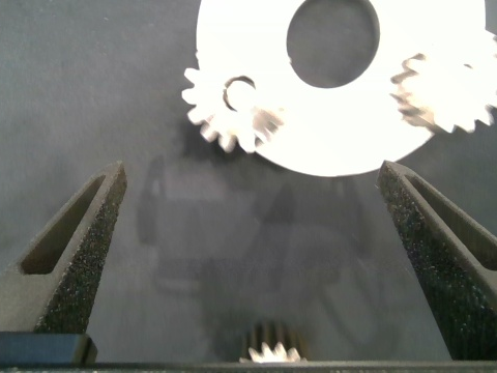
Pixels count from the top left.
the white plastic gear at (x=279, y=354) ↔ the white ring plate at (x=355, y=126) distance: 13 cm
